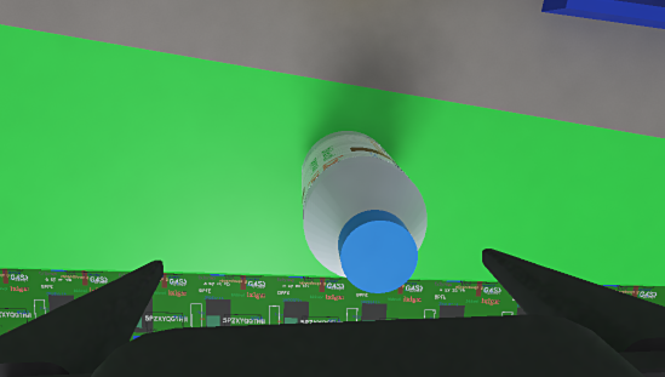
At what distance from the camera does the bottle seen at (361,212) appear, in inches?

about 8.1 inches

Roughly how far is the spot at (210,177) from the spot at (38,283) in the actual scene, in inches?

about 46.6 inches

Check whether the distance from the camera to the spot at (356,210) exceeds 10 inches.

no

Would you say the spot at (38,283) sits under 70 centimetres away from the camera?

no

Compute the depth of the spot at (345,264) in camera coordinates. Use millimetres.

about 197 millimetres

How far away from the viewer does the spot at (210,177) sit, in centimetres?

about 31.5 centimetres

